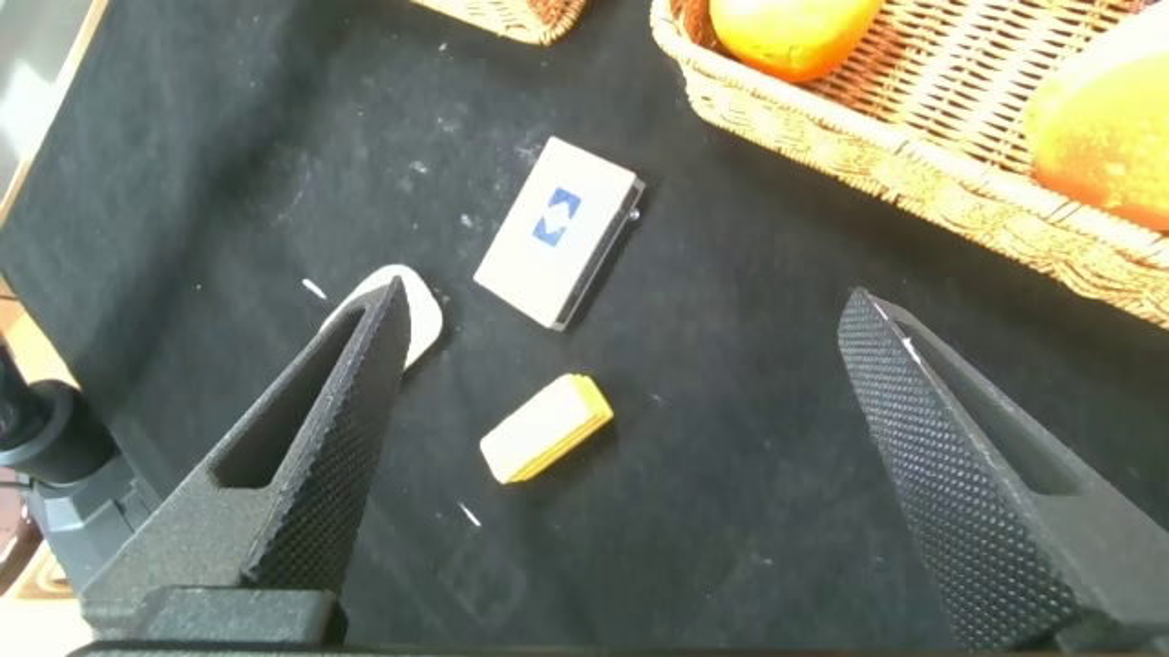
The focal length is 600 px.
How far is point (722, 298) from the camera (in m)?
0.31
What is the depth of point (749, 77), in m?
0.25
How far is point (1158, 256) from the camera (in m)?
0.19
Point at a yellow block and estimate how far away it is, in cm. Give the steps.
Location: (545, 431)
Edges: (490, 469), (598, 388)
Size in pixels = sqrt((598 - 490)^2 + (469 - 388)^2) = 135 px
True size: about 7.2 cm
Distance from the camera = focal length * true size / size in pixels = 600 * 7.2 / 135 = 32.0 cm
